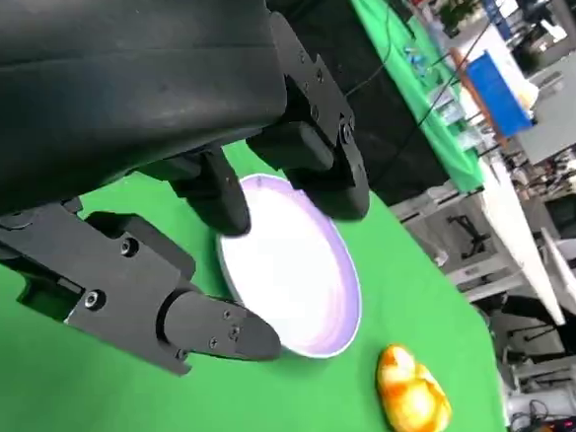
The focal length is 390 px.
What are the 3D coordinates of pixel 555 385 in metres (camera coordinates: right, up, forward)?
(1.614, -1.024, 2.267)

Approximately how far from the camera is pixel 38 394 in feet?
0.676

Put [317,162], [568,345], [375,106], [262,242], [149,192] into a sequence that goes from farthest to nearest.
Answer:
[568,345] > [375,106] > [262,242] > [149,192] > [317,162]

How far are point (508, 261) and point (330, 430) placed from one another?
1.102 m

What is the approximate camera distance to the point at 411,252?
677 mm

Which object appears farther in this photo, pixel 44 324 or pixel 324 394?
pixel 324 394

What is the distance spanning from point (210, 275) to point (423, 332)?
1.237 feet

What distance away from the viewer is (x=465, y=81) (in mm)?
1061

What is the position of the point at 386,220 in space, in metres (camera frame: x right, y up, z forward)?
(0.167, -0.008, 0.662)

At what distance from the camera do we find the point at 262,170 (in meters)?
0.462

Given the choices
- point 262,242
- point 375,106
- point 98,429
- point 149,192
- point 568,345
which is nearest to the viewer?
point 98,429

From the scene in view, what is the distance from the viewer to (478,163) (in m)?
1.181

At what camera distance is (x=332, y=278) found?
1.477 ft

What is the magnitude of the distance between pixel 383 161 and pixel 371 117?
132 millimetres

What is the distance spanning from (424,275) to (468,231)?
9.770ft

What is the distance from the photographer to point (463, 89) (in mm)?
1076

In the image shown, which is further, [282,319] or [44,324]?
[282,319]

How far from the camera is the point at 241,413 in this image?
0.287 meters

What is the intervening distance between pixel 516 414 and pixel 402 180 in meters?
1.941

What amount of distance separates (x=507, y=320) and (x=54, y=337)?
3.443 meters

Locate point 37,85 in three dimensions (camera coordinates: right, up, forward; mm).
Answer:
(-34, 18, 53)

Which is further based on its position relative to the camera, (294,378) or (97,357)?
(294,378)

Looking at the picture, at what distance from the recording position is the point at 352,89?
97.5cm
